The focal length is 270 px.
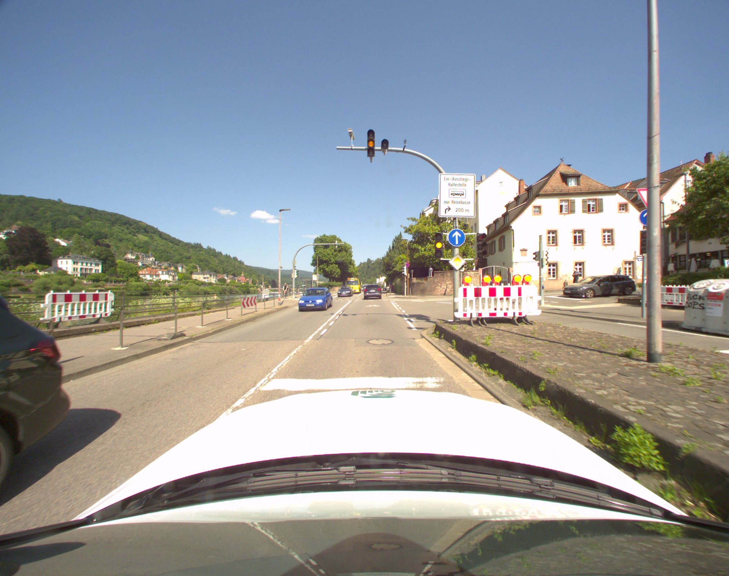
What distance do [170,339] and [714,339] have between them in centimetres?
1430

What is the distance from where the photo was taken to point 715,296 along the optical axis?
7.61 m

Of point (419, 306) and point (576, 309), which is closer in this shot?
point (576, 309)

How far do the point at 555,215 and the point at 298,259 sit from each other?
27.1 metres

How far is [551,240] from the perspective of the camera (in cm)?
2713

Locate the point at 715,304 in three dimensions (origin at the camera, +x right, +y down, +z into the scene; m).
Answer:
(9.65, 0.51, 7.60)

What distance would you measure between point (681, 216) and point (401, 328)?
18612 mm

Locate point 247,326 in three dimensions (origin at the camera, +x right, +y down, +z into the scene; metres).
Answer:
(-4.82, 1.55, 10.74)

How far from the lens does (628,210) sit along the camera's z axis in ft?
85.6

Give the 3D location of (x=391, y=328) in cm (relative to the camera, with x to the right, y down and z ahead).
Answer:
(75, 143, 931)

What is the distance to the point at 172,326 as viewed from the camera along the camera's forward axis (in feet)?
31.9

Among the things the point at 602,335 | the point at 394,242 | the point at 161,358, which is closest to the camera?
the point at 602,335

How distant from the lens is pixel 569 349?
4.45m

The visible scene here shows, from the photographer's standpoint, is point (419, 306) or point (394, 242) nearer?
point (419, 306)

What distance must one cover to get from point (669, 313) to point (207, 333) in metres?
17.9

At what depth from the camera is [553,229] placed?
26.6 m

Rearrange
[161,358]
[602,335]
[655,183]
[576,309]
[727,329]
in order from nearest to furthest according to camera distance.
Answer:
1. [655,183]
2. [602,335]
3. [161,358]
4. [727,329]
5. [576,309]

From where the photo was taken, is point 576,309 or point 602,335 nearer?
point 602,335

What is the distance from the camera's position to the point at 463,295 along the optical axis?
24.5 ft

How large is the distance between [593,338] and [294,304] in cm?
1960

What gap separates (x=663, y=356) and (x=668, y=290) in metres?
13.1

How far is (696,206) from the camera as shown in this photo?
15.6 meters

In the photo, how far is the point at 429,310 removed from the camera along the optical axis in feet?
49.7
